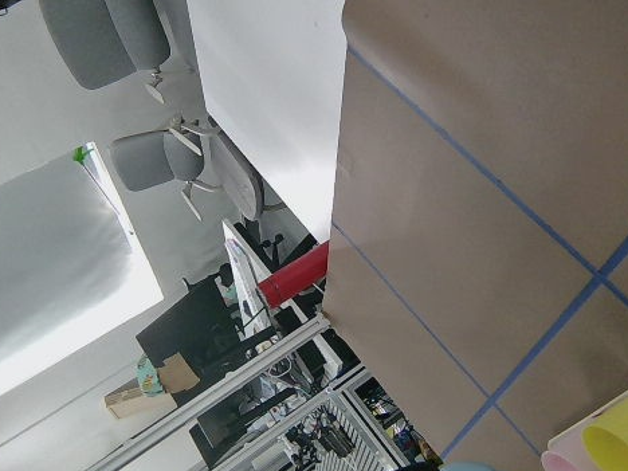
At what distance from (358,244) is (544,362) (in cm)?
38.8

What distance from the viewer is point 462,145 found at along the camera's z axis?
0.677 metres

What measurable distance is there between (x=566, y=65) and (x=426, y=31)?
6.67 inches

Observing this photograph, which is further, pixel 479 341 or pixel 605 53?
pixel 479 341

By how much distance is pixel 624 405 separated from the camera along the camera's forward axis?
0.602 meters

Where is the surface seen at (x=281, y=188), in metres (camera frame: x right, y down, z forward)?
(-0.083, -0.119, 1.568)

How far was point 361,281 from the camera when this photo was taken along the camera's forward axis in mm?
1139

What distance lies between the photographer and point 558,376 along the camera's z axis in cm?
75.5

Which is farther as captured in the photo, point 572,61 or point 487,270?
point 487,270

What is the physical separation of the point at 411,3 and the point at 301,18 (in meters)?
0.454

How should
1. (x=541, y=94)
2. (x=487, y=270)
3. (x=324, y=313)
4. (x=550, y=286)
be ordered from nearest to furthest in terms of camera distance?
(x=541, y=94) → (x=550, y=286) → (x=487, y=270) → (x=324, y=313)

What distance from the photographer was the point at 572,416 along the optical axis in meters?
0.776

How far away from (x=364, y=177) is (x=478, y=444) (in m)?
0.520

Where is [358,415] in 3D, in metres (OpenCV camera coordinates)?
(0.139, 0.555, 1.924)

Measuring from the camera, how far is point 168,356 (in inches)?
84.22

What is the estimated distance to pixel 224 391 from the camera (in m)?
1.329

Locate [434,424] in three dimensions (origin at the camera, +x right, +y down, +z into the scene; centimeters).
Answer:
(23.3, 36.8, 120.9)

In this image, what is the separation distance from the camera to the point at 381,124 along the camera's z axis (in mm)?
794

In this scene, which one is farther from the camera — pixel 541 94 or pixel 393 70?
pixel 393 70

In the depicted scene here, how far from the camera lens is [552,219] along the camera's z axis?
2.019 ft

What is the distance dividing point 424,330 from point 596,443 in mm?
414

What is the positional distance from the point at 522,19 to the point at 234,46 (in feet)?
3.070

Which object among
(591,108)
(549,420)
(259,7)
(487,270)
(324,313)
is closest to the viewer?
(591,108)
